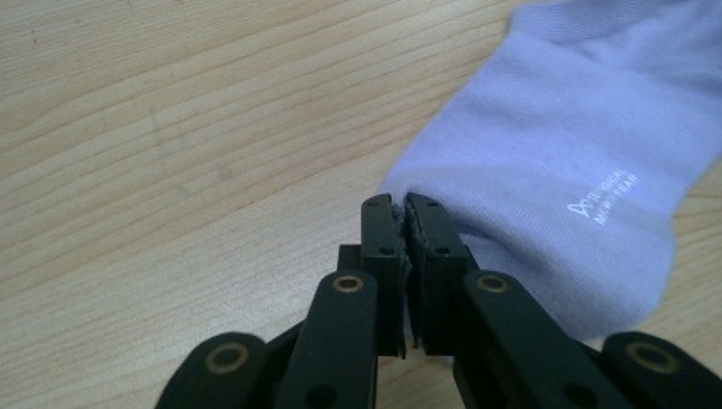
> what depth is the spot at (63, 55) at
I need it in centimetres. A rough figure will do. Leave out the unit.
16
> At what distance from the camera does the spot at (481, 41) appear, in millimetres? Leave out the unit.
155
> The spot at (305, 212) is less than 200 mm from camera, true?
Yes.
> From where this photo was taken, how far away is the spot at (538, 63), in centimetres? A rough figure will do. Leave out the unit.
13
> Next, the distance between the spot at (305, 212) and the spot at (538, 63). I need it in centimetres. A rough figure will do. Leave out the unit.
10
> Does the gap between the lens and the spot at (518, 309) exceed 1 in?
Yes.
